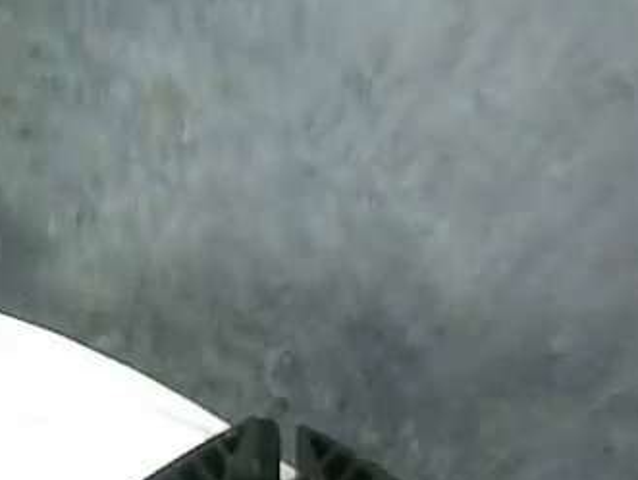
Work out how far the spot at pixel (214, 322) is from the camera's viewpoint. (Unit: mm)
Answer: 257
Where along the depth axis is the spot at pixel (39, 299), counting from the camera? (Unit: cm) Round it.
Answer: 25
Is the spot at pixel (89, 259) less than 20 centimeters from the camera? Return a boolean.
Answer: False
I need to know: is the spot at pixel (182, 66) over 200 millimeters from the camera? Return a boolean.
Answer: True
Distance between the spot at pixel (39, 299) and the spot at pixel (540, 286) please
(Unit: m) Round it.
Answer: 0.15
